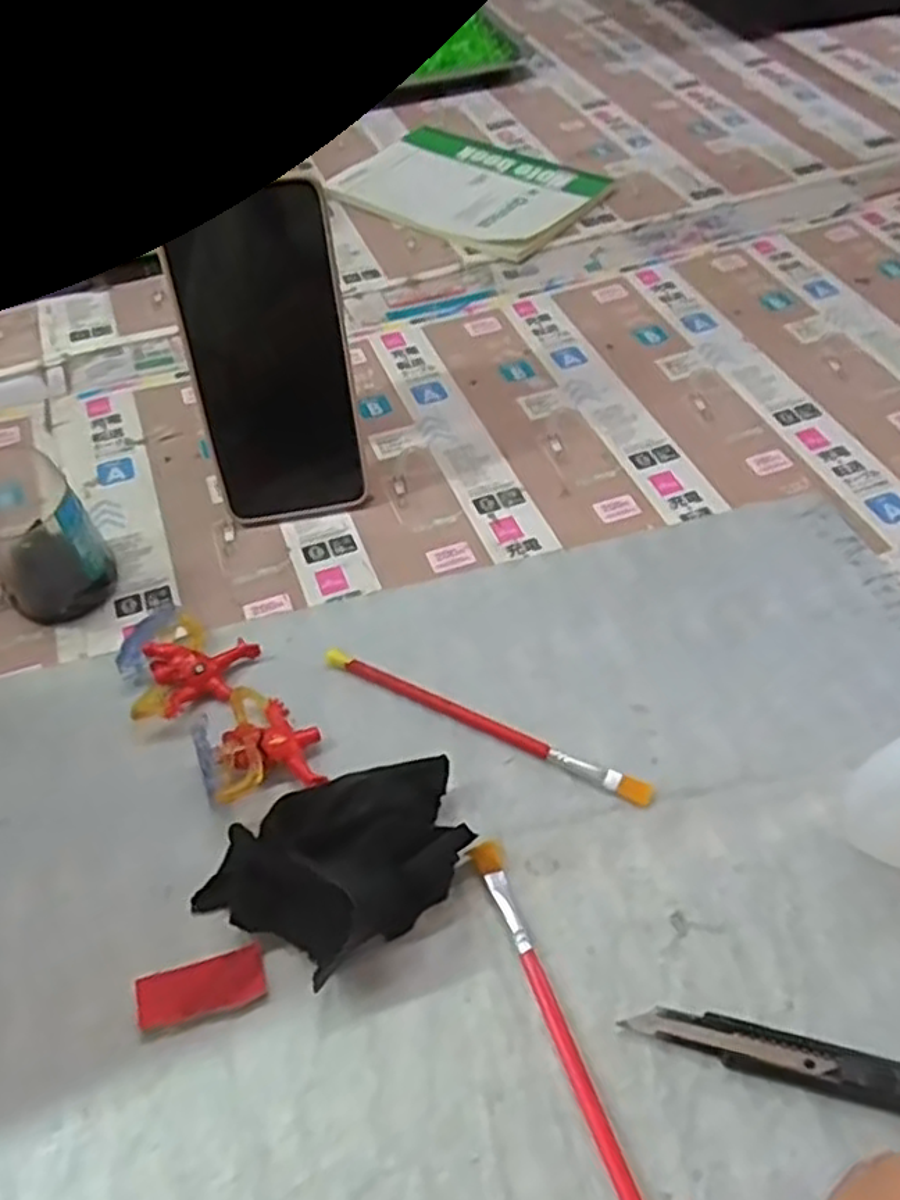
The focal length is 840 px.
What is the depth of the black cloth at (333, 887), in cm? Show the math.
Edge pixels: (201, 913), (444, 755)
Physical size across the view ~ 10.8 cm
Size in the image = sqrt((444 - 201)**2 + (913 - 755)**2) = 290 px
Distance from the camera = focal length * physical size / size in the image = 840 * 10.8 / 290 = 31.3 cm
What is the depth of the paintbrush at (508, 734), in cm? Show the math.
Edge pixels: (327, 652), (654, 799)
Physical size across the view ~ 15.5 cm
Size in the image = sqrt((654 - 327)**2 + (799 - 652)**2) = 359 px
Distance from the camera = focal length * physical size / size in the image = 840 * 15.5 / 359 = 36.3 cm
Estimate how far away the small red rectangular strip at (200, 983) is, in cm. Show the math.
Edge pixels: (136, 1010), (265, 970)
Physical size across the view ~ 4.7 cm
Size in the image = sqrt((265 - 136)**2 + (1010 - 970)**2) = 135 px
Distance from the camera = focal length * physical size / size in the image = 840 * 4.7 / 135 = 29.2 cm
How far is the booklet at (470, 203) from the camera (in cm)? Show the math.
Edge pixels: (327, 192), (612, 180)
Physical size across the view ~ 23.2 cm
Size in the image = sqrt((612 - 327)**2 + (192 - 180)**2) = 285 px
Distance from the camera = focal length * physical size / size in the image = 840 * 23.2 / 285 = 68.4 cm
